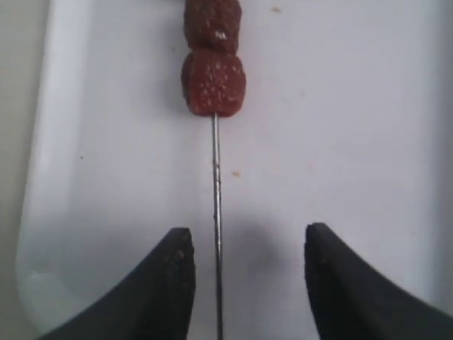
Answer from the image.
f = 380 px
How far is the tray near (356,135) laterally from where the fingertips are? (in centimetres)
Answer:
Right by 3.9 cm
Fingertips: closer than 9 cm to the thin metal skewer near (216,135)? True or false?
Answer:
True
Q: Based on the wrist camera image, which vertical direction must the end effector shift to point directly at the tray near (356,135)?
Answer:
Up
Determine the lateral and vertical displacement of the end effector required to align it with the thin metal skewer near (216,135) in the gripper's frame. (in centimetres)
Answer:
Left by 1.2 cm; up by 2.6 cm
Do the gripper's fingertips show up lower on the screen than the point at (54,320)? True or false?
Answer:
False
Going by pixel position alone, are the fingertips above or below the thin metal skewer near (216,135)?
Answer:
Below
